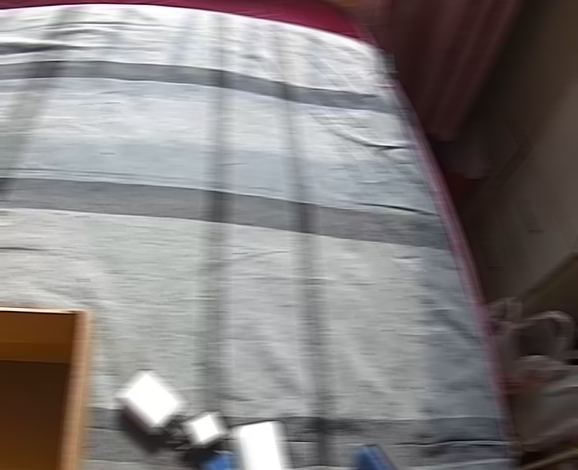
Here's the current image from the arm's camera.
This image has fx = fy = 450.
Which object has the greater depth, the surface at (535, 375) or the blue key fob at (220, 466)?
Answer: the surface at (535, 375)
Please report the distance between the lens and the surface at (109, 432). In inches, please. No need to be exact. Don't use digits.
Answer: fifteen inches
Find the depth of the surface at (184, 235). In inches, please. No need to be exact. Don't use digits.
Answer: twenty-one inches
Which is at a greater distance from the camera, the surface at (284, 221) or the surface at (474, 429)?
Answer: the surface at (284, 221)
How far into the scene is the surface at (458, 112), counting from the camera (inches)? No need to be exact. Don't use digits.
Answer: fifty-two inches
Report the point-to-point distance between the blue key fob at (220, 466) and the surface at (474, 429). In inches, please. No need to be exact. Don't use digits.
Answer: twelve inches
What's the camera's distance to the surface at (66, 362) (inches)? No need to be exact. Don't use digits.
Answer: sixteen inches
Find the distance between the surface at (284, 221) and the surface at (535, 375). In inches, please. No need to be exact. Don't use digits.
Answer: thirty-nine inches
